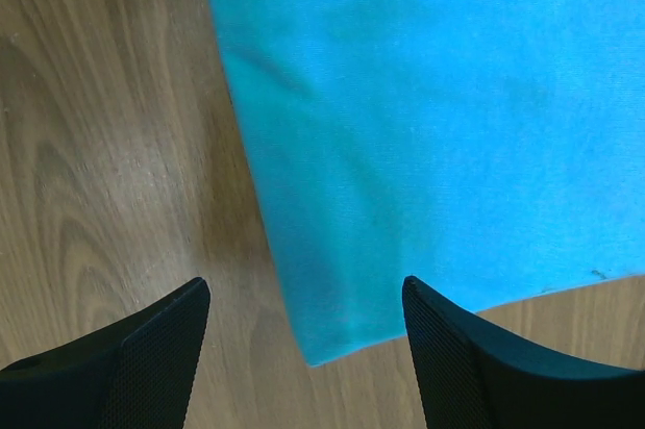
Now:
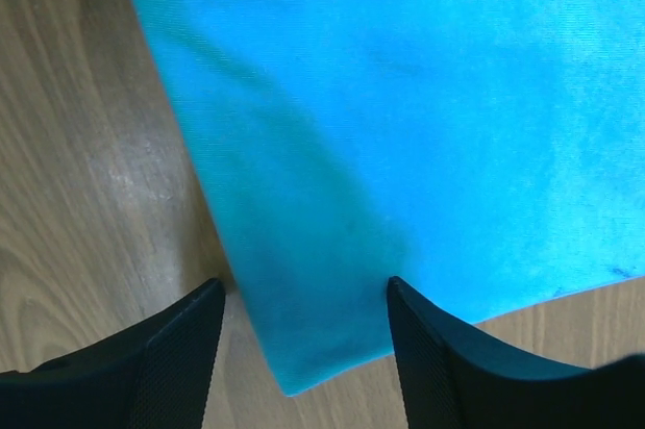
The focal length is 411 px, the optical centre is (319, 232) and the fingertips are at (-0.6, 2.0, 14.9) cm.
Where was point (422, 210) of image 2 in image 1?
[435, 211]
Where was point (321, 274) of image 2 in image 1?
[347, 261]
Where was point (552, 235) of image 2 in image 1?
[542, 239]
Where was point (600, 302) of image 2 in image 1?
[580, 301]
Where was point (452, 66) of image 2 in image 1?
[466, 92]
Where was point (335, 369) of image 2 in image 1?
[349, 347]
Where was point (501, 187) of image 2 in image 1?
[500, 195]
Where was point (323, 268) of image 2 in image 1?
[349, 256]
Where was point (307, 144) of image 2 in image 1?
[346, 149]
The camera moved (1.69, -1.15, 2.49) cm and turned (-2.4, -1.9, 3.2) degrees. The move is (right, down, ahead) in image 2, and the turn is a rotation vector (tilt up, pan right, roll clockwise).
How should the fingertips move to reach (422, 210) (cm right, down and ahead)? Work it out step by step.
Match in image 1: (435, 211)
Lens distortion: small
Corrected for the turn = (435, 211) rotated by (2.4, 1.9, -3.2) degrees = (448, 186)
Parallax in x = 448 - 422 = 26 px
Pixels from centre = 448 - 319 = 129 px
Depth = (focal length × move right - pixels from centre × move ahead) / parallax = (411 × 1.69 - 129 × 2.49) / 26 = (694.59 - 321.21) / 26 = 373.38 / 26 = 14.4 cm
Right of the camera = (x - centre x) × depth / focal length = (422 - 319) × 14.4 / 411 = 3.6 cm
Down from the camera = (y - centre y) × depth / focal length = (210 - 232) × 14.4 / 411 = -0.8 cm
From the fingertips = (right, down, depth) - fingertips = (3.6, -0.8, 14.4) - (-0.6, 2.0, 14.9) = (4.2, -2.8, -0.5) cm
Between the fingers? no
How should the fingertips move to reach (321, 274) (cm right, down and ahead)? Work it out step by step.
Match in image 1: (347, 261)
Lens distortion: small
Corrected for the turn = (347, 261) rotated by (2.4, 1.9, -3.2) degrees = (362, 242)
Parallax in x = 362 - 321 = 41 px
Pixels from centre = 362 - 319 = 43 px
Depth = (focal length × move right - pixels from centre × move ahead) / parallax = (411 × 1.69 - 43 × 2.49) / 41 = (694.59 - 107.07) / 41 = 587.52 / 41 = 14.3 cm
Right of the camera = (x - centre x) × depth / focal length = (321 - 319) × 14.3 / 411 = 0.1 cm
Down from the camera = (y - centre y) × depth / focal length = (274 - 232) × 14.3 / 411 = 1.5 cm
From the fingertips = (right, down, depth) - fingertips = (0.1, 1.5, 14.3) - (-0.6, 2.0, 14.9) = (0.7, -0.5, -0.6) cm
Between the fingers? yes
